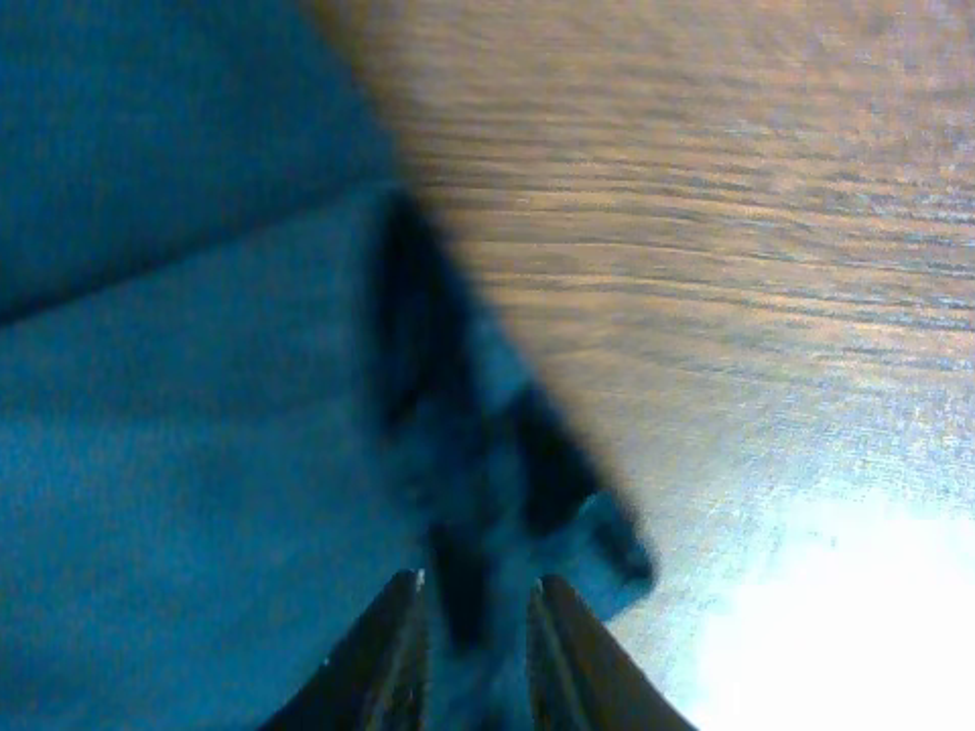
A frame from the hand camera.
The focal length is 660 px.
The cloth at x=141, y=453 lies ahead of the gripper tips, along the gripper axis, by 6.8 cm.
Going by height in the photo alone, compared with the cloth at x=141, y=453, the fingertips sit lower.
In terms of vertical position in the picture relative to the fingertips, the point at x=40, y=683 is further down.
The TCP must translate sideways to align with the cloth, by 8.4 cm left.
